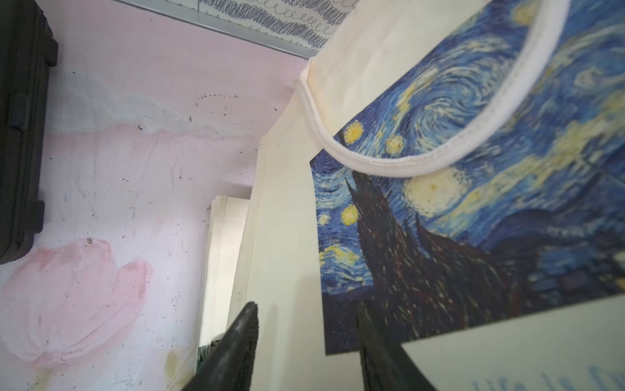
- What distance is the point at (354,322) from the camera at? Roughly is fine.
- About 0.12 meters
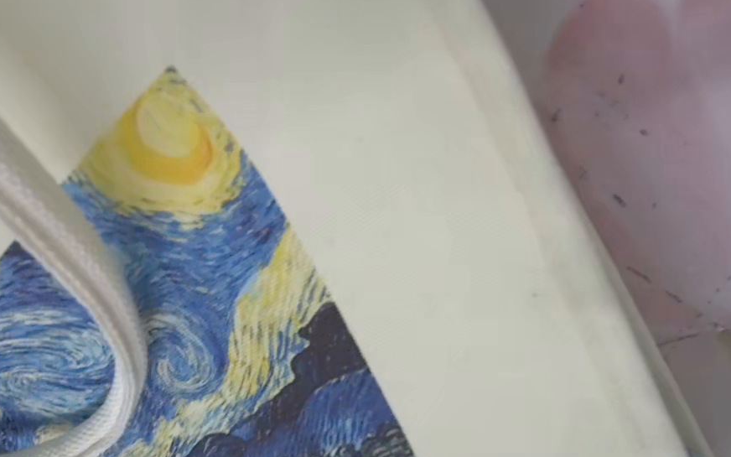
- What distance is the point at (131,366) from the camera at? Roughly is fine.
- About 0.18 meters
